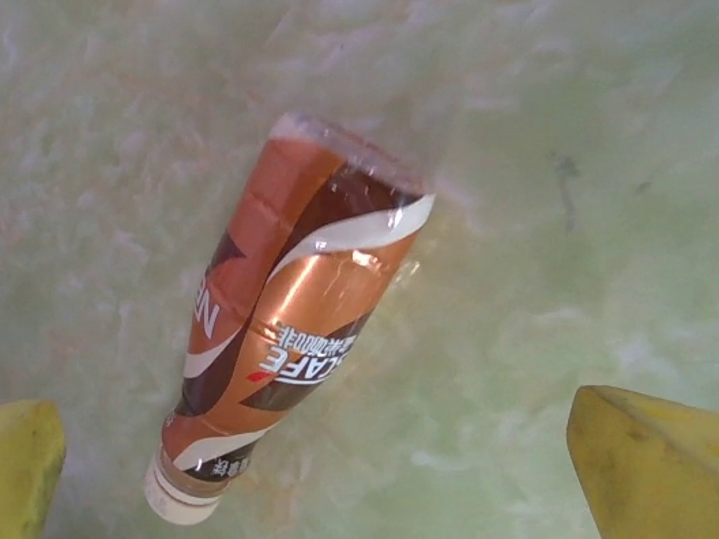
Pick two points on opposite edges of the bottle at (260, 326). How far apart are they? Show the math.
Actual size: about 5.3 cm
Edge pixels: (197, 295), (338, 366)
Size in the image = sqrt((338 - 197)^2 + (366 - 295)^2) = 158 px
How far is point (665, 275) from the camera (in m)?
0.168
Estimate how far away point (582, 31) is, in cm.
18.5
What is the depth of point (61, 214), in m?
0.285
